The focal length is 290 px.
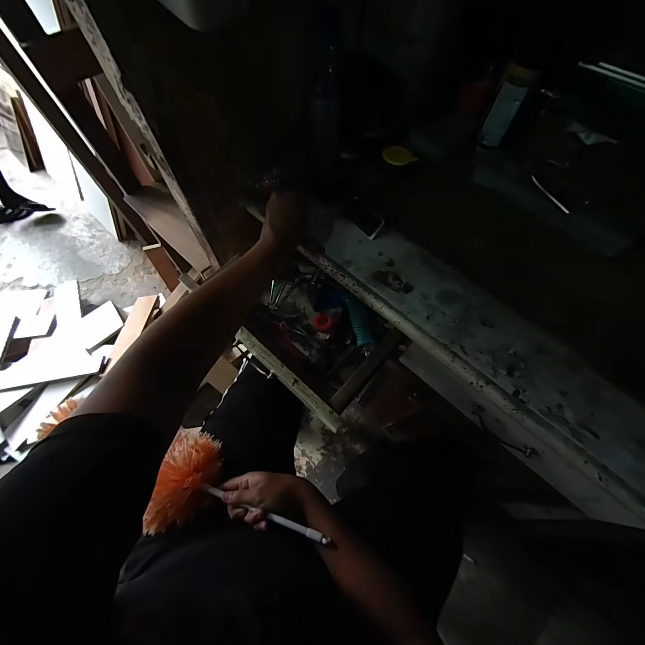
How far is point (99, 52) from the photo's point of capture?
0.33m

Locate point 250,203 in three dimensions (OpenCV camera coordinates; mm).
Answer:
(-139, -228, 557)

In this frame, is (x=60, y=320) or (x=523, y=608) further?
(x=60, y=320)

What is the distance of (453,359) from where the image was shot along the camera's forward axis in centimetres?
43.3

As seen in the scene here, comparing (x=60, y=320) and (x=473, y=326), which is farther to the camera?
(x=60, y=320)

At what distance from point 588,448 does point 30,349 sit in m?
1.84

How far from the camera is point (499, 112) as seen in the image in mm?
545

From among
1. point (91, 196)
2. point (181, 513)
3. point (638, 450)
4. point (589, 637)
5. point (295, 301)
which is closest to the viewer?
point (638, 450)

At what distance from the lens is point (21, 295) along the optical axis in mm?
1447

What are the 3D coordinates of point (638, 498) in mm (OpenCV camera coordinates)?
(387, 216, 356)

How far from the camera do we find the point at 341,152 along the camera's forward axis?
0.57 meters

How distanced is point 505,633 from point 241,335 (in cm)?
122.4

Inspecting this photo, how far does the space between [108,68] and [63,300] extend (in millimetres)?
1479

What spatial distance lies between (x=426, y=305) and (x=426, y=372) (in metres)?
0.15

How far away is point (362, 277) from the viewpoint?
1.612 feet

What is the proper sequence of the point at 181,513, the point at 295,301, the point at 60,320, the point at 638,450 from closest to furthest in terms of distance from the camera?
the point at 638,450
the point at 181,513
the point at 295,301
the point at 60,320

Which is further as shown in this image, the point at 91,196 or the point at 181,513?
the point at 91,196

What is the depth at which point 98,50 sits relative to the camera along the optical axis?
1.084 feet

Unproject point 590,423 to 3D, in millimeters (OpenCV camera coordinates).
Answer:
(361, 136, 391)

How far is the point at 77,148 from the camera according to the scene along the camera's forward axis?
1038mm

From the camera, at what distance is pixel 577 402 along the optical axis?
15.85 inches

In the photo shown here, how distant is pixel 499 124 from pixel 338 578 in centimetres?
81.4

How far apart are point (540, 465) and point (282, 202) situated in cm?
61.2
